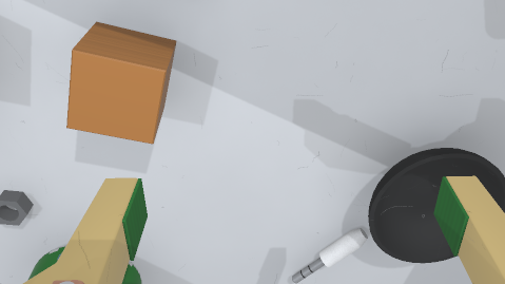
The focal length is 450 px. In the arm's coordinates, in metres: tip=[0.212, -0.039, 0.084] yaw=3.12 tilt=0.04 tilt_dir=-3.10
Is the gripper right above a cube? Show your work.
Cube: at (119, 82)
Where the gripper would land: (269, 48)
Offset right in the image ≈ -0.072 m
Offset up in the image ≈ -0.001 m
Image right, in the arm's axes = (cos(yaw), sin(yaw)) = (cos(3.12), sin(3.12)) = (-1.000, 0.022)
Image up, in the arm's axes = (-sin(yaw), cos(yaw)) = (-0.022, -1.000)
Move = offset right * image right + offset up * image up = -0.072 * (-1.000, 0.022) + (-0.001) * (-0.022, -1.000) = (0.072, -0.001) m
New position = tip + move = (0.212, -0.039) + (0.072, -0.001) = (0.284, -0.040) m
Length of the move = sqrt(0.072^2 + (-0.001)^2) = 0.072 m
Lined up (within 0.02 m)? 0.072 >= 0.02, so no
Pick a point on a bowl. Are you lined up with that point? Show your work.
Bowl: at (415, 201)
Where the gripper would land: (269, 48)
Offset right in the image ≈ 0.101 m
Offset up in the image ≈ -0.110 m
Image right, in the arm's axes = (cos(yaw), sin(yaw)) = (cos(3.12), sin(3.12)) = (-1.000, 0.022)
Image up, in the arm's axes = (-sin(yaw), cos(yaw)) = (-0.022, -1.000)
Move = offset right * image right + offset up * image up = 0.101 * (-1.000, 0.022) + (-0.110) * (-0.022, -1.000) = (-0.099, 0.112) m
New position = tip + move = (0.212, -0.039) + (-0.099, 0.112) = (0.113, 0.073) m
Length of the move = sqrt((-0.099)^2 + 0.112^2) = 0.149 m
Lined up (within 0.02 m)? 0.149 >= 0.02, so no
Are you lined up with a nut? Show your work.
Nut: at (10, 213)
Where the gripper would land: (269, 48)
Offset right in the image ≈ -0.164 m
Offset up in the image ≈ -0.109 m
Image right, in the arm's axes = (cos(yaw), sin(yaw)) = (cos(3.12), sin(3.12)) = (-1.000, 0.022)
Image up, in the arm's axes = (-sin(yaw), cos(yaw)) = (-0.022, -1.000)
Move = offset right * image right + offset up * image up = -0.164 * (-1.000, 0.022) + (-0.109) * (-0.022, -1.000) = (0.166, 0.105) m
New position = tip + move = (0.212, -0.039) + (0.166, 0.105) = (0.378, 0.066) m
Length of the move = sqrt(0.166^2 + 0.105^2) = 0.196 m
Lined up (within 0.02 m)? 0.196 >= 0.02, so no
